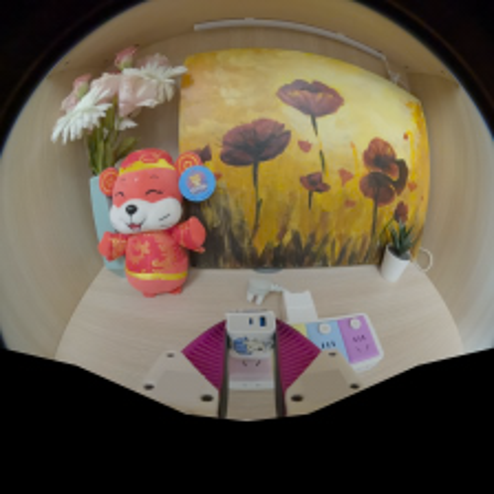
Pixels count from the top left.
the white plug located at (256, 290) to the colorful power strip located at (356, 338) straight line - 5.7 inches.
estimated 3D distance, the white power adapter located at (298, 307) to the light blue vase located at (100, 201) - 13.2 inches.
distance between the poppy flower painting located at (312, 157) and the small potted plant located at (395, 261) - 9.1 inches.
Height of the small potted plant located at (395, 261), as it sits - 3.7 inches.
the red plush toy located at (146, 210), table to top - 8.3 inches.
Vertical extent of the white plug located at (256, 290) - 1.5 inches.
